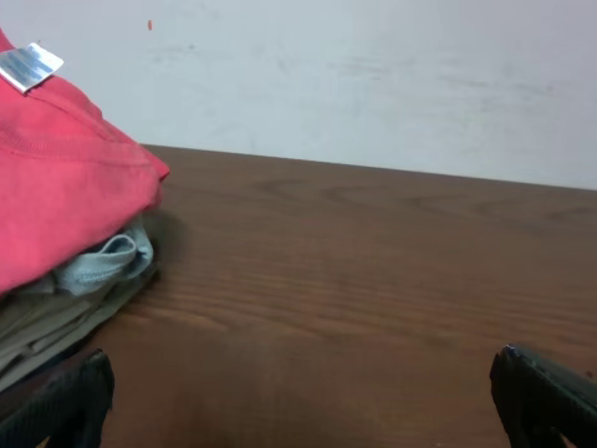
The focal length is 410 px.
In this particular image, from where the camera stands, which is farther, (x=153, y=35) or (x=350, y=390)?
(x=153, y=35)

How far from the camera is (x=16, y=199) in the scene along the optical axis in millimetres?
226

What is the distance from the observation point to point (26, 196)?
0.752 feet

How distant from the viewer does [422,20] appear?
50.9 centimetres

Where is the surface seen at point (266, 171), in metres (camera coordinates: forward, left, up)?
(0.563, 0.044, 0.073)

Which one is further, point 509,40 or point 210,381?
point 509,40

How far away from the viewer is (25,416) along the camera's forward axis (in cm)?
6.7

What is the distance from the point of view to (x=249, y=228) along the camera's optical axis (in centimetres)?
44.2

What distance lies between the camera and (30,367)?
9.69 inches

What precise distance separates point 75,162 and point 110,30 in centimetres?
35.5

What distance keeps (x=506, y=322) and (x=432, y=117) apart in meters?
0.323

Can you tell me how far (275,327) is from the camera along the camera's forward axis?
0.326 m

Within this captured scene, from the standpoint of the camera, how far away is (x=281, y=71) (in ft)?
1.788

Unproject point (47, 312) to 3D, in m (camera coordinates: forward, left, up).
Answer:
(0.256, 0.158, -0.056)

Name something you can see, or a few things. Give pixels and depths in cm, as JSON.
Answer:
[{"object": "light blue-grey garment", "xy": [102, 264], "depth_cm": 24.9}]

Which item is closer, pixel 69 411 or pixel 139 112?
pixel 69 411

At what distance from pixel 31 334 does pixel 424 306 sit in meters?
0.301

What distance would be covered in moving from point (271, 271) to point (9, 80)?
0.246 m
